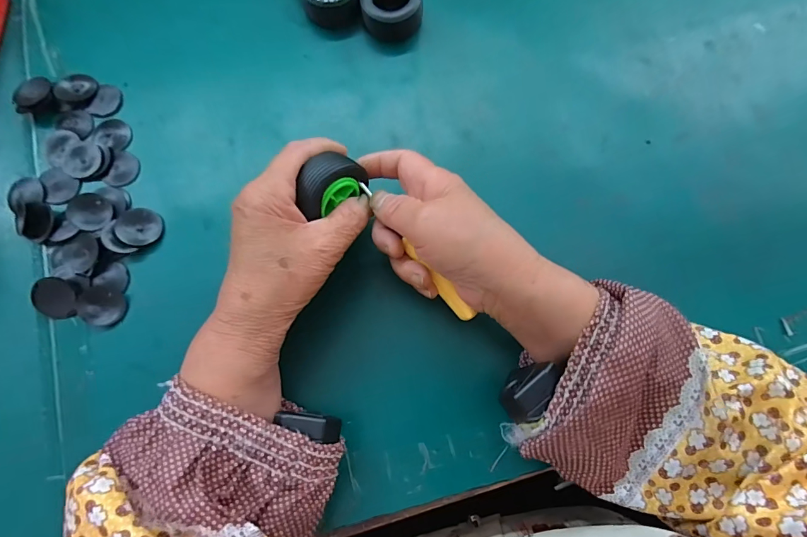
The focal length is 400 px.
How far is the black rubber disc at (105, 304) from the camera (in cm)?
27.1
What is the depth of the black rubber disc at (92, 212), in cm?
28.0
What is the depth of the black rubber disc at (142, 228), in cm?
28.3
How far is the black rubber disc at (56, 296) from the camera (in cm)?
26.8
